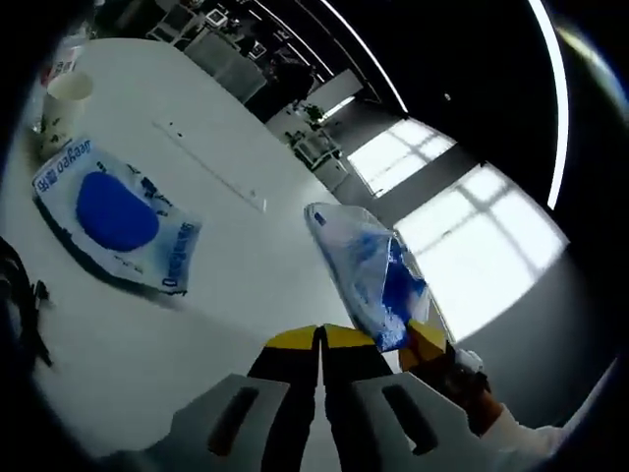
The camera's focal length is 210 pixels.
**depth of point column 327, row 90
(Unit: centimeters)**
Point column 327, row 90 sits about 447.4 centimeters away.

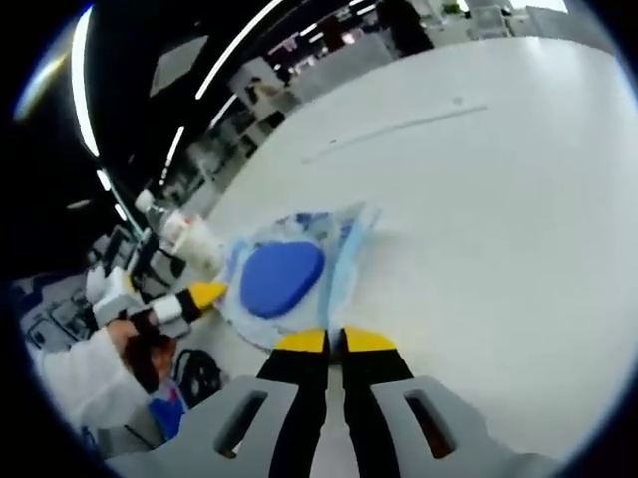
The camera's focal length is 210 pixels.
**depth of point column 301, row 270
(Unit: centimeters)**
Point column 301, row 270 sits about 16.3 centimeters away.

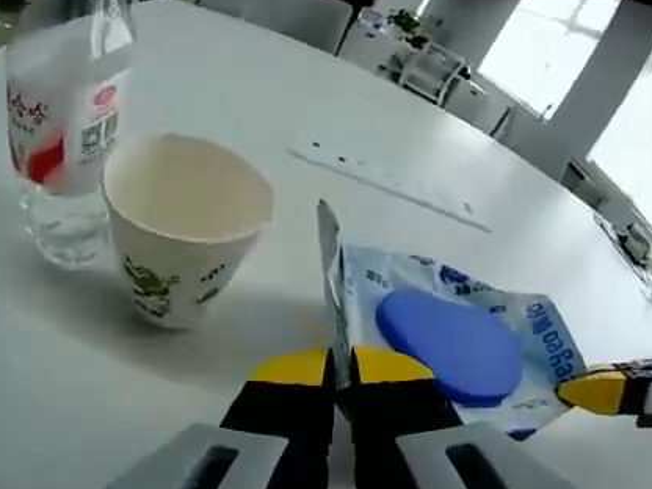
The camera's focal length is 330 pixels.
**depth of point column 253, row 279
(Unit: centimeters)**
Point column 253, row 279 sits about 20.6 centimeters away.

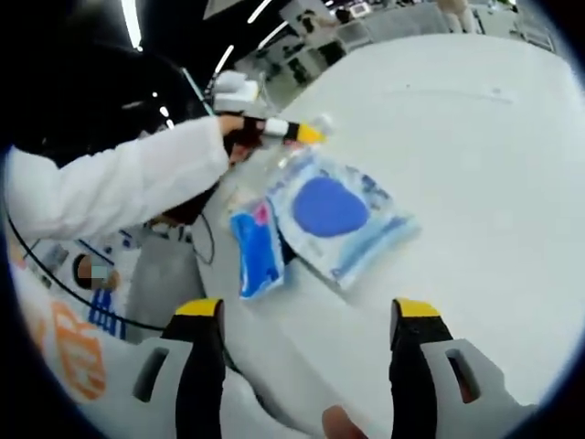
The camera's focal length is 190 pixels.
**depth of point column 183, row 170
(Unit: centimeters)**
Point column 183, row 170 sits about 22.6 centimeters away.

